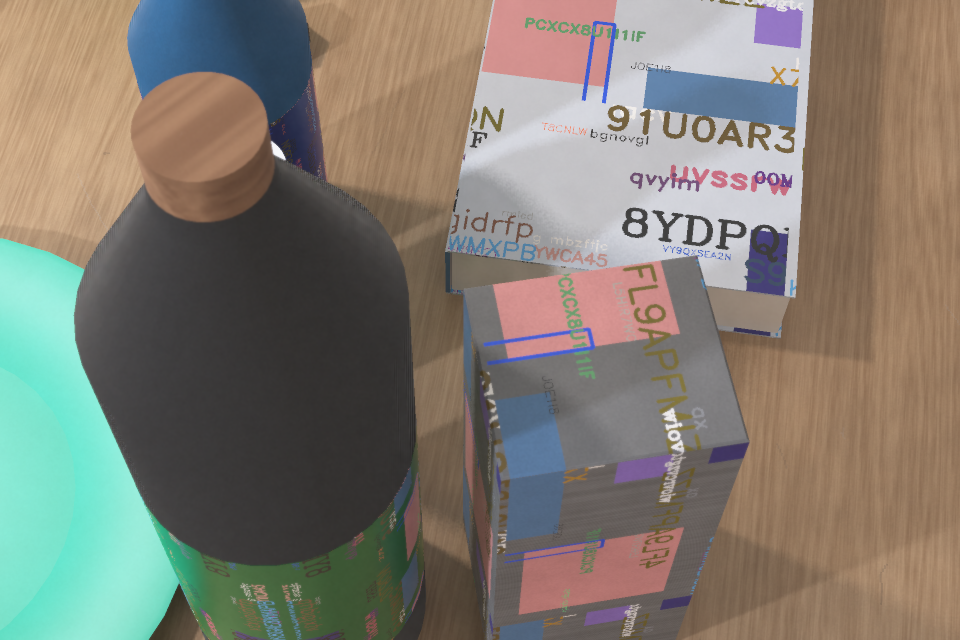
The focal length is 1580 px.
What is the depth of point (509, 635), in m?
0.570
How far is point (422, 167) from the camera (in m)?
0.721
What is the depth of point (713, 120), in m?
0.692
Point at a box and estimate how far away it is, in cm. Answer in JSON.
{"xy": [595, 450], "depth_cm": 45.0}
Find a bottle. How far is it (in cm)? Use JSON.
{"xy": [259, 377], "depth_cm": 38.4}
